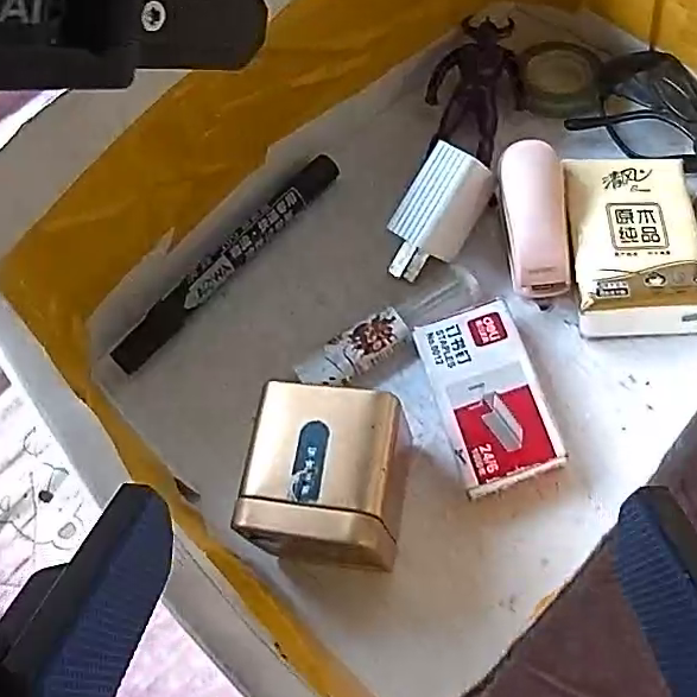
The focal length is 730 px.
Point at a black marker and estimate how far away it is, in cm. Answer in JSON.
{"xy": [228, 268], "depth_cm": 31.6}
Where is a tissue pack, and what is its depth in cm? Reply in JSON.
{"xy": [632, 221], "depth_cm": 27.4}
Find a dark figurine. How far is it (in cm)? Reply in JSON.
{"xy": [477, 84], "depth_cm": 34.5}
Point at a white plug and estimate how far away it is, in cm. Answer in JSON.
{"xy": [442, 203], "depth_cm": 28.3}
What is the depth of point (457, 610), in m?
0.235
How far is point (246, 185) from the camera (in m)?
0.327
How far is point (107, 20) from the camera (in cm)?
7.6
